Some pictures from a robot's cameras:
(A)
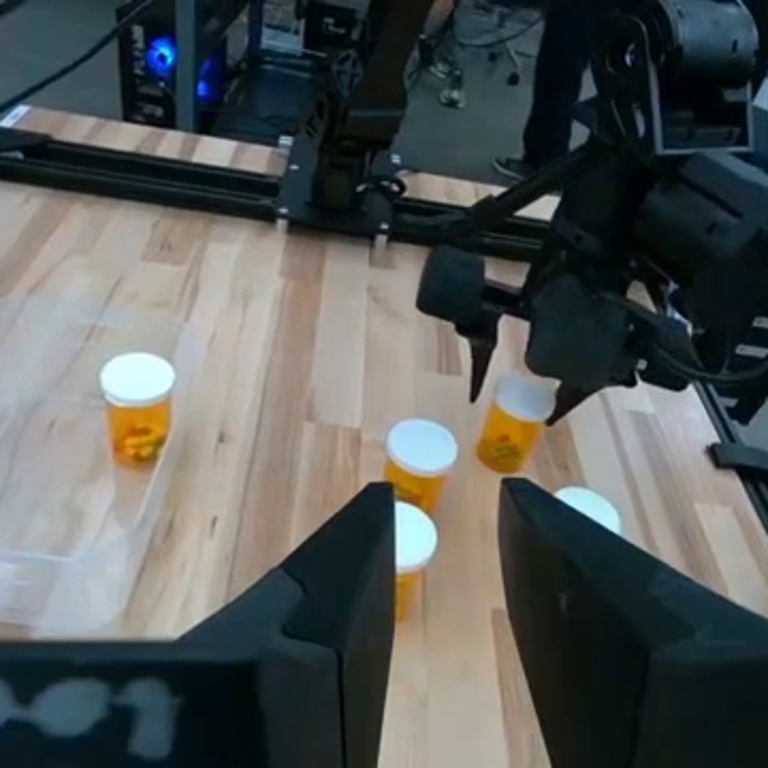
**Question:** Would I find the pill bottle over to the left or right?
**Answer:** Left

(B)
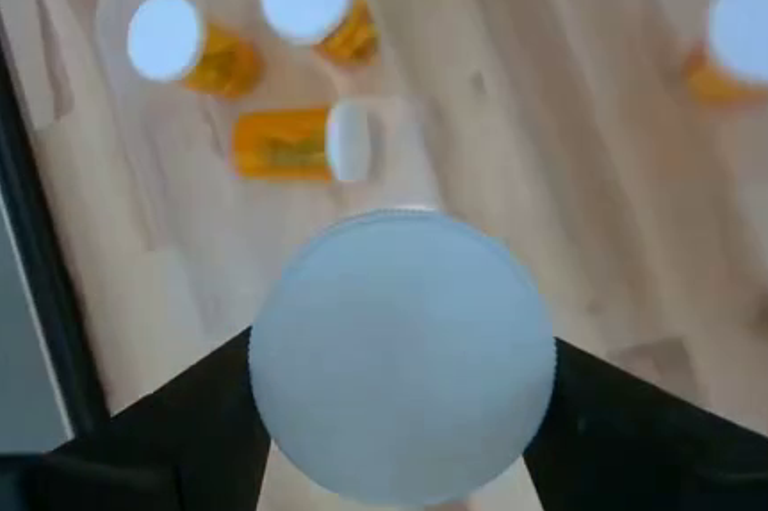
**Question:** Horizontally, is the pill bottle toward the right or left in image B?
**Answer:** Left

